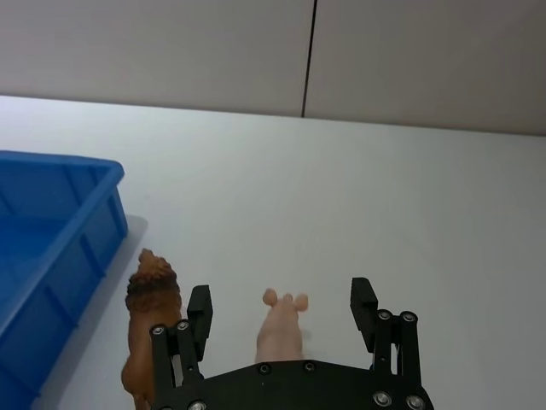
Query: From where the camera stands, is the spot at pixel (179, 229) or the spot at pixel (346, 379) closer?
Result: the spot at pixel (346, 379)
Query: which one is more distant the spot at pixel (208, 176) or the spot at pixel (33, 205)
Result: the spot at pixel (208, 176)
Query: What distance is there between the spot at pixel (179, 229) and the spot at pixel (346, 379)? Round it.
Result: approx. 26 cm
Query: Next: the spot at pixel (227, 178) or the spot at pixel (412, 70), which is closer to the camera?
Result: the spot at pixel (227, 178)
Query: Compute the depth of the spot at pixel (261, 302) in camera coordinates. Round it.
Result: approx. 28 cm
